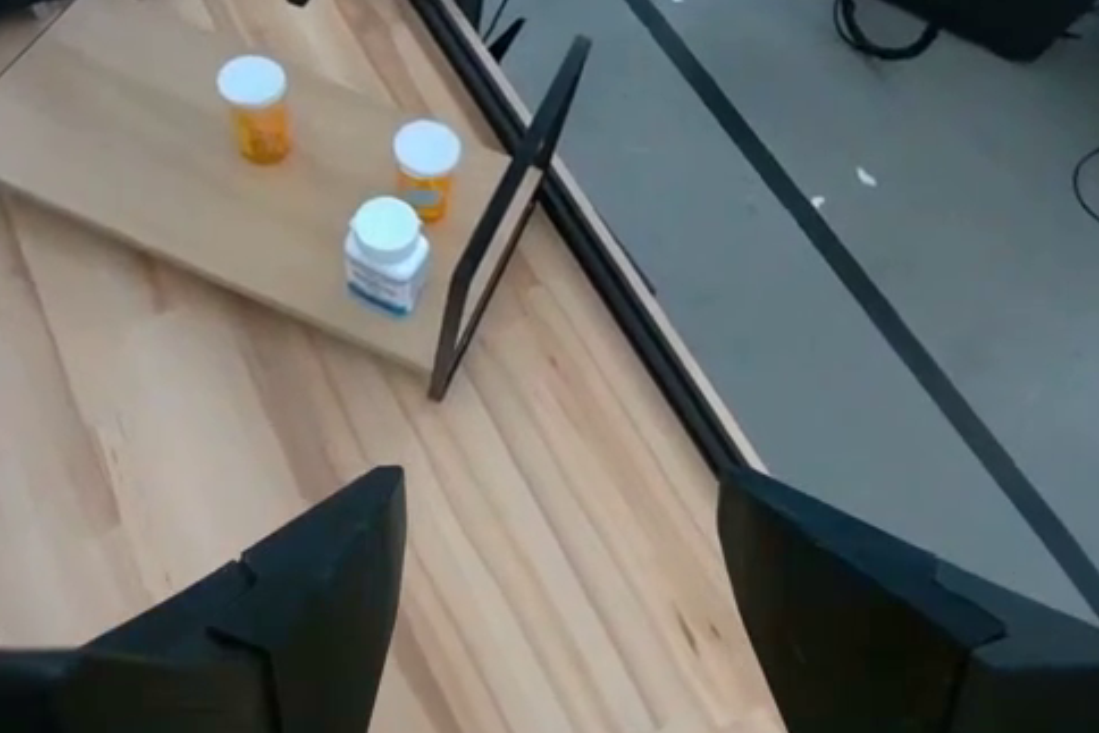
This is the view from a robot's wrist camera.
estimated width of the white bottle: 51 millimetres
